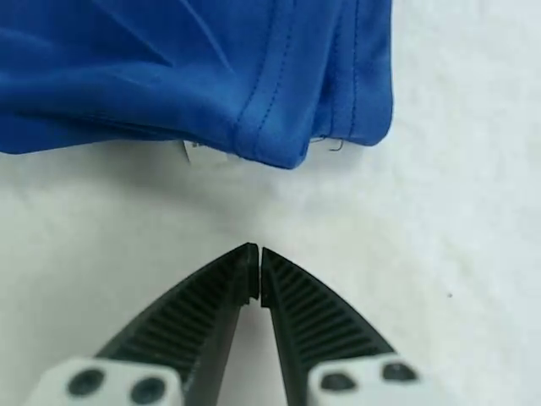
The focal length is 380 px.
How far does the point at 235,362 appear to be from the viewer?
136 millimetres

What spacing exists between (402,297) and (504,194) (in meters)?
0.048

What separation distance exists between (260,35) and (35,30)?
80mm

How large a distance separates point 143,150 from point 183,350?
8.9 centimetres

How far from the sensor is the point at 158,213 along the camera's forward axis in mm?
145

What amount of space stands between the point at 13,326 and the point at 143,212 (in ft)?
0.226

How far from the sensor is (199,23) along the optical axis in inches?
4.63

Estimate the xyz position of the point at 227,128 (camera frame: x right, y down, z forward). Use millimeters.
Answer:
(-14, -21, 107)

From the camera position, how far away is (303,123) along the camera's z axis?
107mm

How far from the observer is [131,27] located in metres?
0.122

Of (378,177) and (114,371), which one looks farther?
(378,177)

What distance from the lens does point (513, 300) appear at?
0.409 ft

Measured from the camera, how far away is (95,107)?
0.389ft

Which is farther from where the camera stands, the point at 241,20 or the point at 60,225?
the point at 60,225

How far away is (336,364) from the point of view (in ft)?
0.258

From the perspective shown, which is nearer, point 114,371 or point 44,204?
point 114,371

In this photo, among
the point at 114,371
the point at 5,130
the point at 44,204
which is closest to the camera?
the point at 114,371

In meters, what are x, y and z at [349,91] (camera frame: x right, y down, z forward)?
(0.022, -0.034, 0.117)

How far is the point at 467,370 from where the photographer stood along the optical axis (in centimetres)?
12.5

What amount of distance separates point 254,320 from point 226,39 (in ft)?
0.309

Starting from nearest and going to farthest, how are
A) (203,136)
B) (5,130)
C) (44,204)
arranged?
(203,136), (5,130), (44,204)

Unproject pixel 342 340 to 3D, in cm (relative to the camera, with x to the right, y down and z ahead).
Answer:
(1.5, 3.2, 8.8)

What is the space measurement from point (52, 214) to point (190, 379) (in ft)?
0.354
